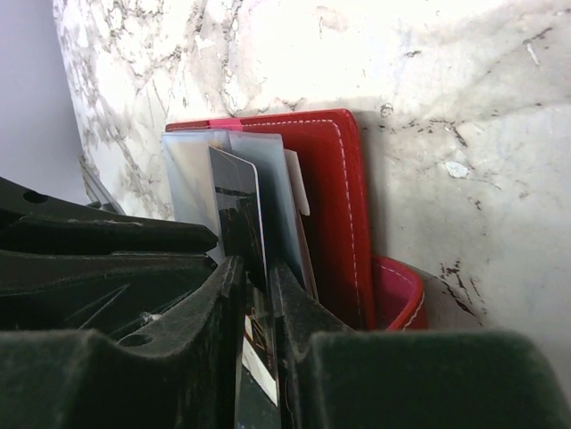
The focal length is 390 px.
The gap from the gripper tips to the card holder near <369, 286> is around 5.0 centimetres.
